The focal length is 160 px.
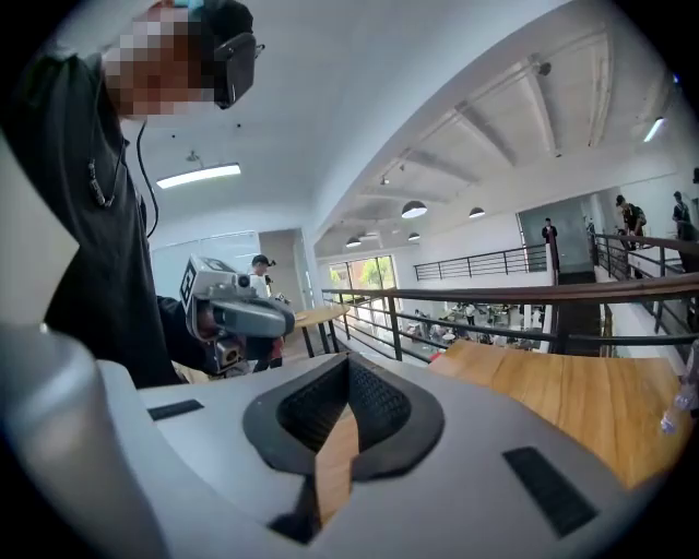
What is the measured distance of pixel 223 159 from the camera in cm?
194.6

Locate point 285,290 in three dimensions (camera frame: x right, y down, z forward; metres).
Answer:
(-2.222, 0.376, 5.626)

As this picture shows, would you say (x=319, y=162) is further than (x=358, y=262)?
No

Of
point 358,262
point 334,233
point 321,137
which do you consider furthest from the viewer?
point 358,262

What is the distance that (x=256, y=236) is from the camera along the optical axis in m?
2.65

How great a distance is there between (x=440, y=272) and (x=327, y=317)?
5998mm

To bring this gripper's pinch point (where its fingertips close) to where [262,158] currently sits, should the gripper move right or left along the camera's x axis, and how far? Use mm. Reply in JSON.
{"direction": "left", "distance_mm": 1433}

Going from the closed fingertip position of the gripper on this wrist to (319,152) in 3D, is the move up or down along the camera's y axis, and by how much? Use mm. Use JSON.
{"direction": "up", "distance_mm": 1937}

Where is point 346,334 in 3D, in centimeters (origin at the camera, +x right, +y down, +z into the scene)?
(-3.9, 96.3, 286.1)

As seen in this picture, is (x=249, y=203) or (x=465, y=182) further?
(x=465, y=182)

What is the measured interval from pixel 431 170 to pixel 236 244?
4.46m

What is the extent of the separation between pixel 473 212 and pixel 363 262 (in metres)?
4.56

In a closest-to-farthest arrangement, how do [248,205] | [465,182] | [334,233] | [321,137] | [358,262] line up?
[321,137] → [248,205] → [465,182] → [334,233] → [358,262]

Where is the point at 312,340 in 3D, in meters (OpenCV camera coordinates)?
(-0.764, 1.271, 3.379)

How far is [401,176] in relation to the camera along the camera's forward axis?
3494 mm

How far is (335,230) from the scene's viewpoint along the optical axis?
19.714 feet

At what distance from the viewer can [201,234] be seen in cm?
226.9

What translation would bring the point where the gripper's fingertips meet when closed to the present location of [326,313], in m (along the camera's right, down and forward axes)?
(-0.289, 0.382, 2.008)

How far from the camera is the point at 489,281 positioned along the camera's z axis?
14.838 feet

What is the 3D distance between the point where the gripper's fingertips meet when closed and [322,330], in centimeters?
200.0

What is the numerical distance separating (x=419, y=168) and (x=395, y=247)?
3677 millimetres

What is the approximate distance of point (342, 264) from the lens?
22.459ft

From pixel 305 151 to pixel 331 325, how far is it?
9.487 ft

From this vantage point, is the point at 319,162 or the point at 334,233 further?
the point at 334,233

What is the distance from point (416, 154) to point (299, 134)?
2.37 meters

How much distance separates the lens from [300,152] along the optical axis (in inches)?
91.70

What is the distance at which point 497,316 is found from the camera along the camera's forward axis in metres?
5.25
